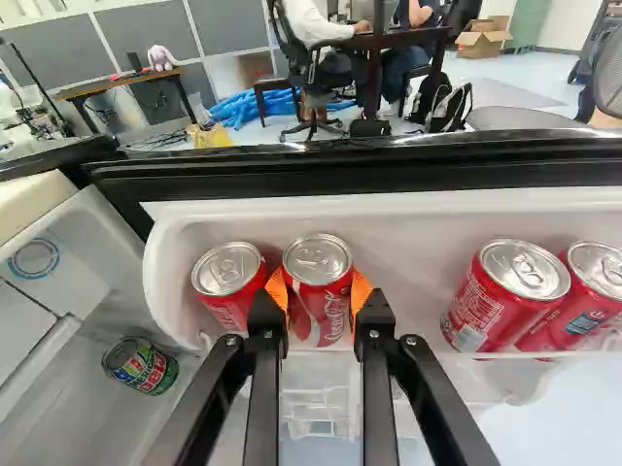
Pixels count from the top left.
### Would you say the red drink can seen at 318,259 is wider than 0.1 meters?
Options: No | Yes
No

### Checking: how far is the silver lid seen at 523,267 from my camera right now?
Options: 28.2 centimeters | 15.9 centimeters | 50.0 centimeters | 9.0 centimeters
15.9 centimeters

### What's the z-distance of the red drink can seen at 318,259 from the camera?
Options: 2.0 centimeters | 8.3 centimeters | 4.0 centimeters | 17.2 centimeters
17.2 centimeters

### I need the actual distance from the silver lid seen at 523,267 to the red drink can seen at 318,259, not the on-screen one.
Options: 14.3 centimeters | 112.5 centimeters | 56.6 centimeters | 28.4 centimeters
14.3 centimeters

